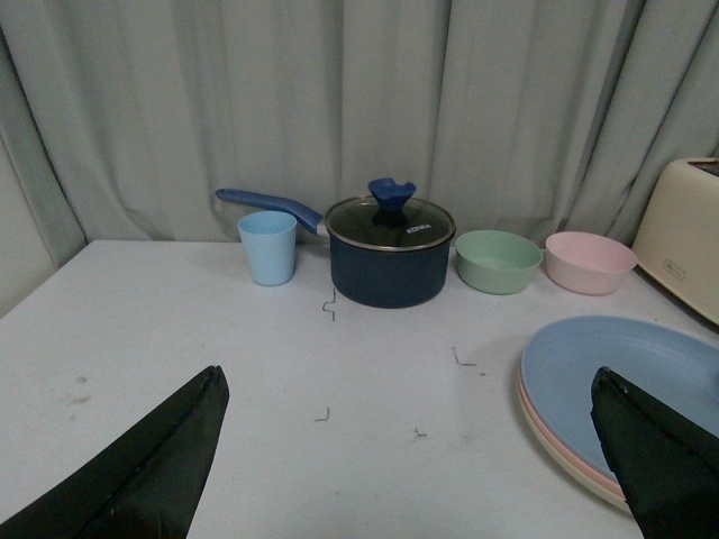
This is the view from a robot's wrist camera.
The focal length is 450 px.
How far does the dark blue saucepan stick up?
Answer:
~0.142 metres
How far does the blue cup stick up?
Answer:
~0.088 metres
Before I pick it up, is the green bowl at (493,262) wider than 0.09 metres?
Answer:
yes
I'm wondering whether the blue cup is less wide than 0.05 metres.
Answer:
no
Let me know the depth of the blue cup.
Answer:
~0.571 metres
